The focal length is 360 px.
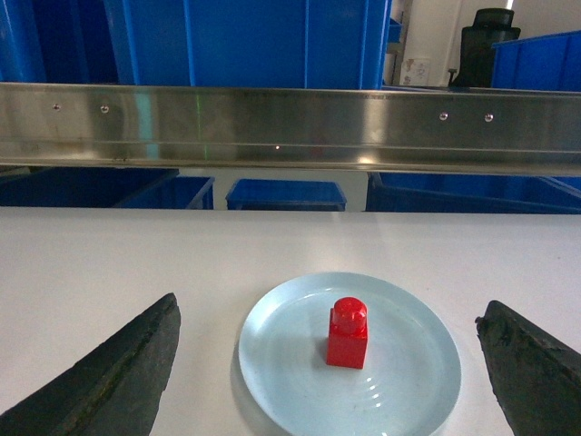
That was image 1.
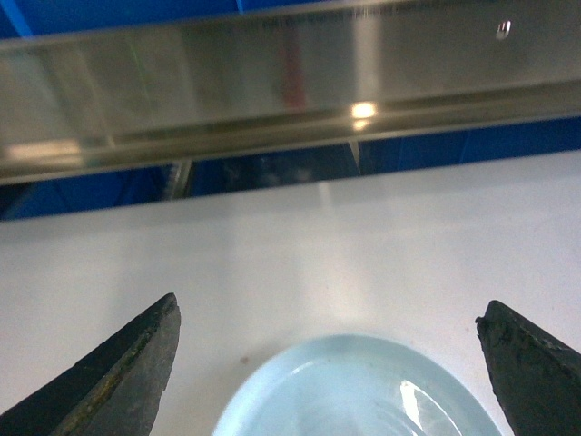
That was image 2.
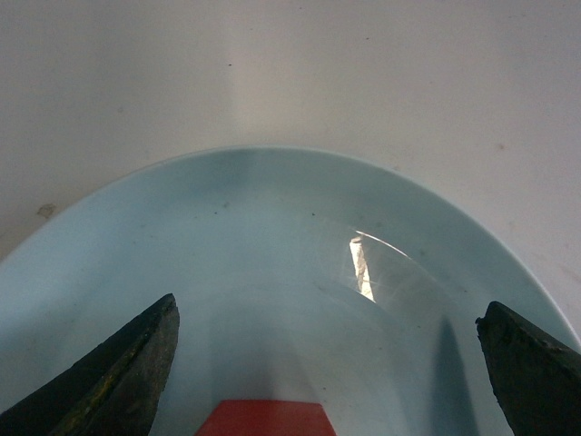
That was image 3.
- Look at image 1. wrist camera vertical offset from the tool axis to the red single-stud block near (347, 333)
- Roughly 150 mm down.
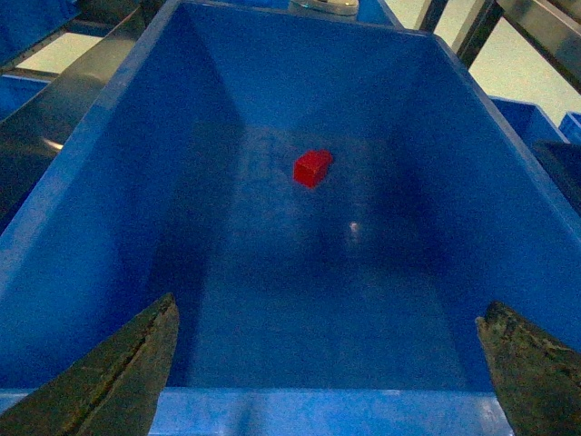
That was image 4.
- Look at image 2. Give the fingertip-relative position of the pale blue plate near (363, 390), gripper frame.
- 36 mm to the right, 149 mm down and 80 mm forward, gripper frame.
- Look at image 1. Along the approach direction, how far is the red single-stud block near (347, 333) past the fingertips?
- 132 mm in the pointing direction.
